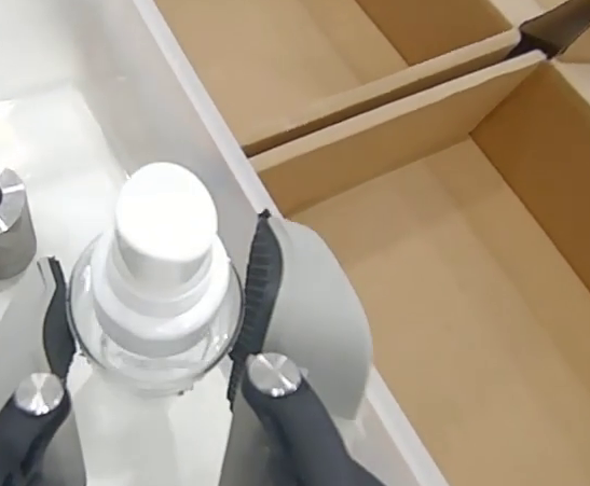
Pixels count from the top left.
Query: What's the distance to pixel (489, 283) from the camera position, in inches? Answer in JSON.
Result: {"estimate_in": 12.7}
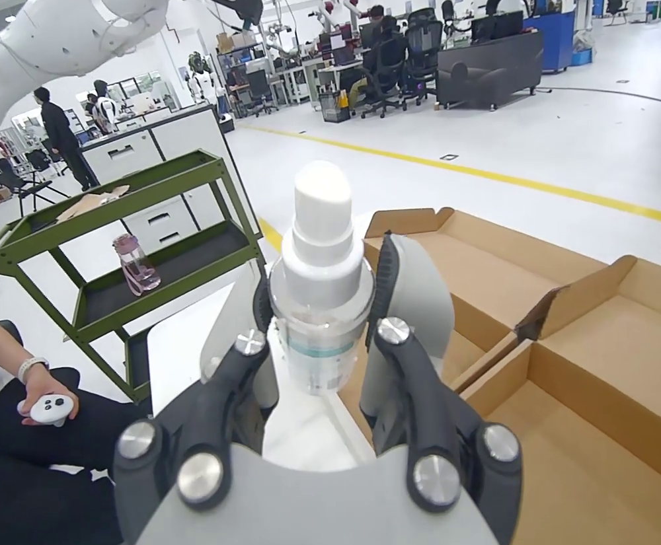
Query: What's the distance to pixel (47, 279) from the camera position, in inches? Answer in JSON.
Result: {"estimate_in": 95.7}
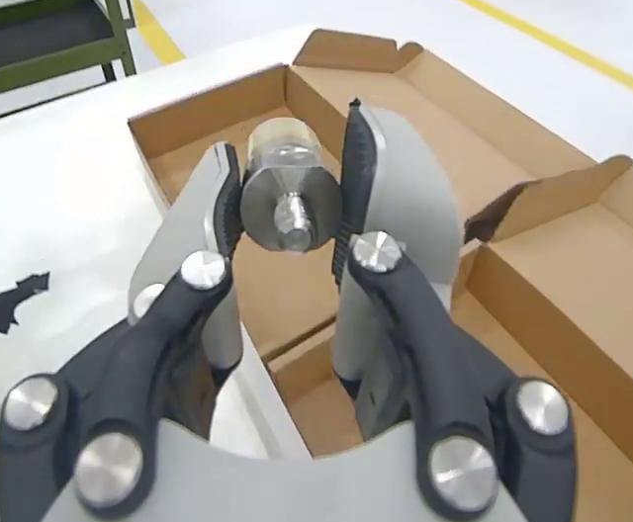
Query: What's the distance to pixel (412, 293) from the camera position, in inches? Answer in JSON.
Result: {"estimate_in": 3.4}
